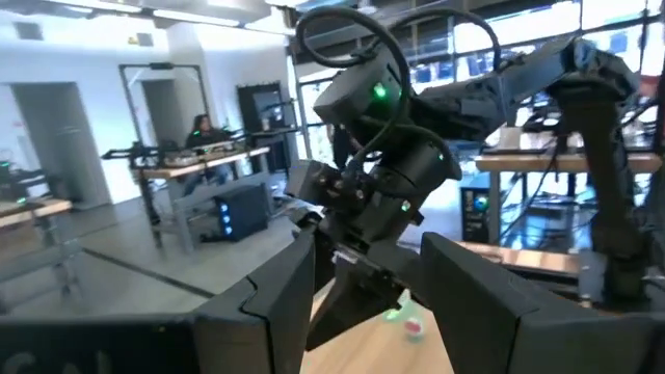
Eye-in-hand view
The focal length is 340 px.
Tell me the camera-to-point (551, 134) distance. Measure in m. Around 1.82 m.
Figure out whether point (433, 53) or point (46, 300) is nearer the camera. Point (46, 300) is closer to the camera.
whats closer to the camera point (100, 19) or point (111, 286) Closer: point (111, 286)
